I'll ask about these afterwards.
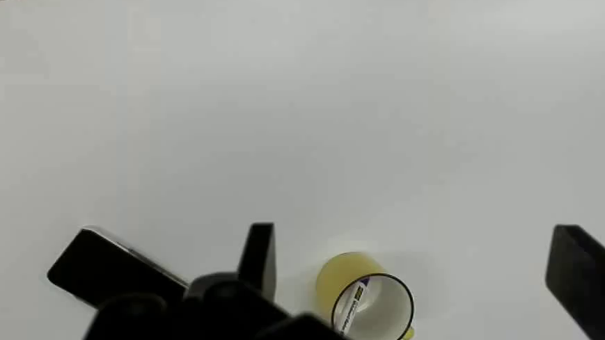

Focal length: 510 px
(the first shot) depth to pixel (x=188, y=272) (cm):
58.1
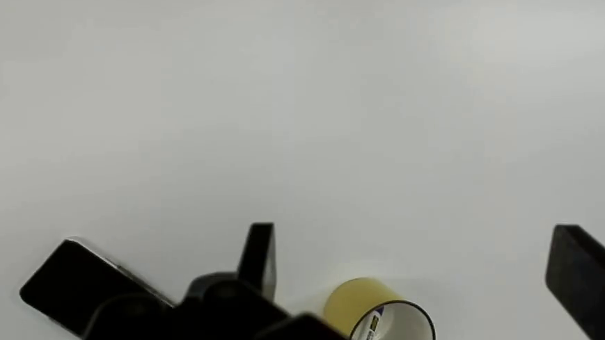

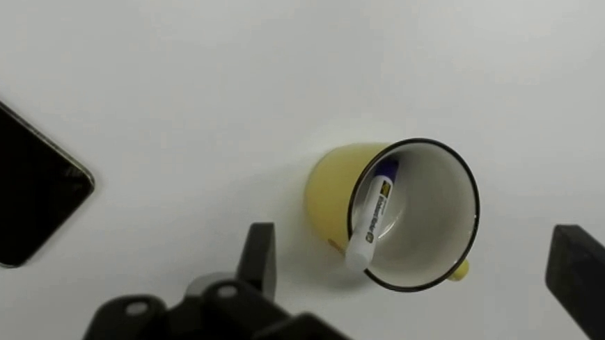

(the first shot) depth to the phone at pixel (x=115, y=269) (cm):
55.3
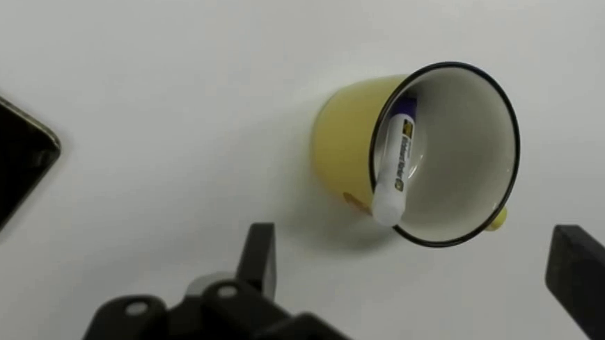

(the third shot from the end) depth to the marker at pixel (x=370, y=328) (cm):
50.6
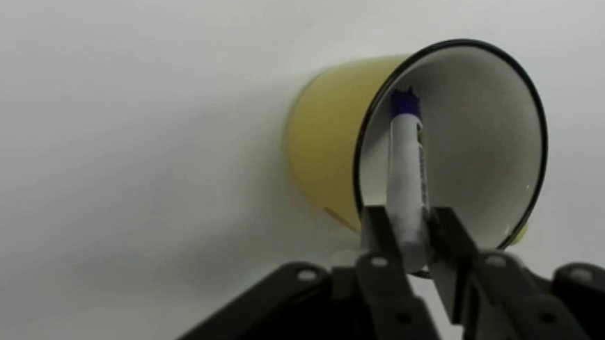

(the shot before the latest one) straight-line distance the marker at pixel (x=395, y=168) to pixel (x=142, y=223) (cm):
14.6
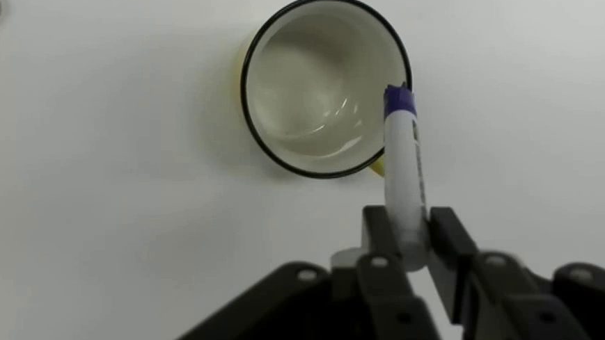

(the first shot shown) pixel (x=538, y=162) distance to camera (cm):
66.1
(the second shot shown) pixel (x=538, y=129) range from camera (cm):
60.4
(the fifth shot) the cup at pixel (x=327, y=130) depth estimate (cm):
22.0
